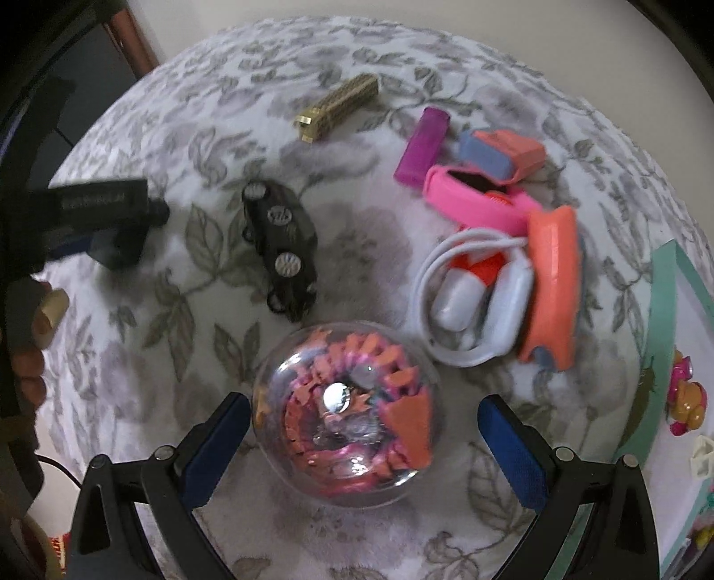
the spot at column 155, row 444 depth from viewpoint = 111 millimetres
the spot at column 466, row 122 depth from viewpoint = 155 millimetres
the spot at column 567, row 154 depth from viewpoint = 146 millimetres
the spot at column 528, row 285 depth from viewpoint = 86 millimetres
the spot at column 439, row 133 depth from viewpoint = 141 millimetres
